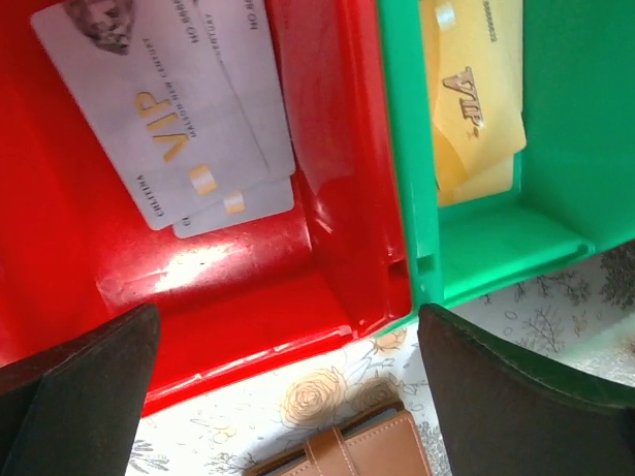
Which object is closer to the gripper's fingertips, the green plastic tray near (x=617, y=54) or the card holder near (x=362, y=458)?
The card holder
Would going 65mm forward take the gripper's fingertips beyond the red tray near (x=274, y=288)? True or false?
True
Horizontal direction for moving the green plastic tray near (x=617, y=54) to the red tray near (x=274, y=288)? (left/right)
Left
vertically in the picture, does the card holder near (x=362, y=458) go down or up to reach the red tray near (x=274, y=288)?
Up
